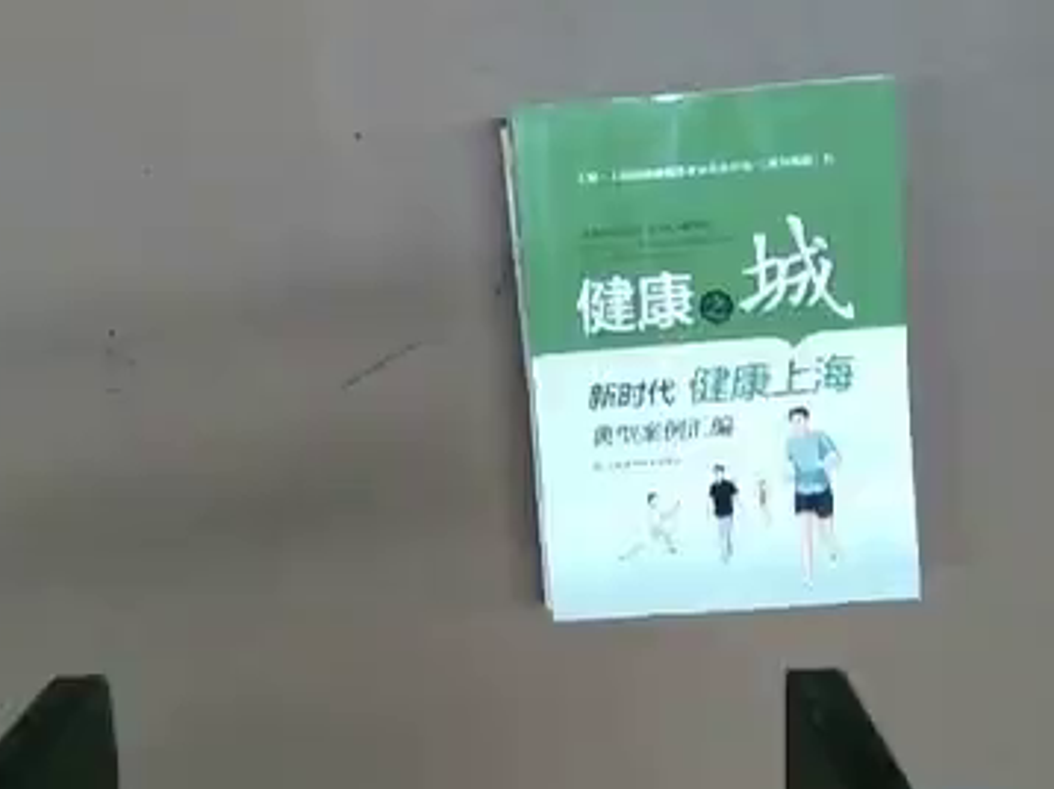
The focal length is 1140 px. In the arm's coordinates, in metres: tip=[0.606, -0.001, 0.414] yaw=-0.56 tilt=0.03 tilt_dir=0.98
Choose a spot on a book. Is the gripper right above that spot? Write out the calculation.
Book: pixel (705, 236)
Going straight down, the gripper lands at: (507, 322)
Error right in the image: about 0.091 m
Error up in the image: about 0.044 m
Image right, in the arm's axes = (cos(yaw), sin(yaw)) = (cos(-0.56), sin(-0.56)) = (0.847, -0.531)
Image up, in the arm's axes = (-sin(yaw), cos(yaw)) = (0.531, 0.847)
Move = error right * image right + error up * image up = 0.091 * (0.847, -0.531) + 0.044 * (0.531, 0.847) = (0.100, -0.011) m
New position = tip + move = (0.606, -0.001) + (0.100, -0.011) = (0.706, -0.012) m
Length of the move = sqrt(0.100^2 + (-0.011)^2) = 0.101 m
Lined up (within 0.02 m)? 0.101 >= 0.02, so no
